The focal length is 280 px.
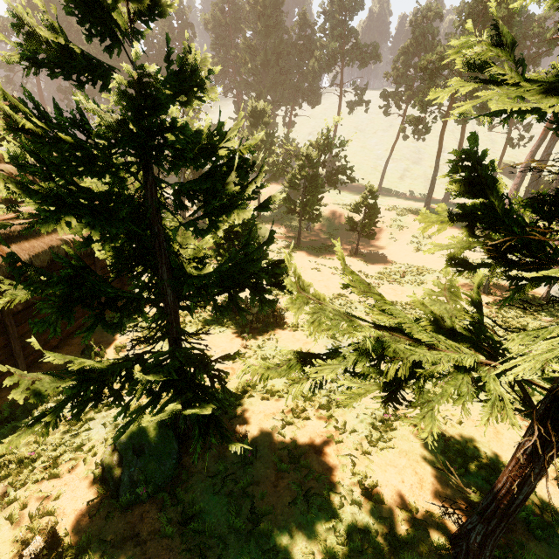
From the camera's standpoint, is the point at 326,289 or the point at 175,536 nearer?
the point at 175,536

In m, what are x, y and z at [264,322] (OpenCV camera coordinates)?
(-0.71, 2.00, 12.91)

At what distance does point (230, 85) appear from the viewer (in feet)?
179

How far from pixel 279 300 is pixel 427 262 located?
1493 cm

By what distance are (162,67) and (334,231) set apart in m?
46.7

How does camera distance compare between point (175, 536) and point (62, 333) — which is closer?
point (175, 536)

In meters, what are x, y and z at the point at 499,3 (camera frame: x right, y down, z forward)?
(20.26, -25.50, 25.78)

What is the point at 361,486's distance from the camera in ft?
18.6

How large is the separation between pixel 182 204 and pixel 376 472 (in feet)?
21.7

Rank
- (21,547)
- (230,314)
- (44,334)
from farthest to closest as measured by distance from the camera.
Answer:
(230,314), (44,334), (21,547)

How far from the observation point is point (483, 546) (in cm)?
438

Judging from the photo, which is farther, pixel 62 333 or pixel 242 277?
pixel 62 333

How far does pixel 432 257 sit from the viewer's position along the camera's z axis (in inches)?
970

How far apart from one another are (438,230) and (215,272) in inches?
150

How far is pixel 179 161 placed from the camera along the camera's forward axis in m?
3.95

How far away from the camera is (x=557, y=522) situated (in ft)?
17.6

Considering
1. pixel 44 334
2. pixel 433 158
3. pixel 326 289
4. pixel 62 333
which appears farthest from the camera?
pixel 433 158

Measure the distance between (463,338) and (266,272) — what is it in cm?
360

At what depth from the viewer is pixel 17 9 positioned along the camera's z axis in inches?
117

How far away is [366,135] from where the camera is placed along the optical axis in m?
72.9

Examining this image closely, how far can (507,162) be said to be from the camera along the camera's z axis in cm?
5666

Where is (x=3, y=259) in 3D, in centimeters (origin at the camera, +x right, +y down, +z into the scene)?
(-326, -23, 331)

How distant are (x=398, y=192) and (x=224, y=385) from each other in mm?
52305
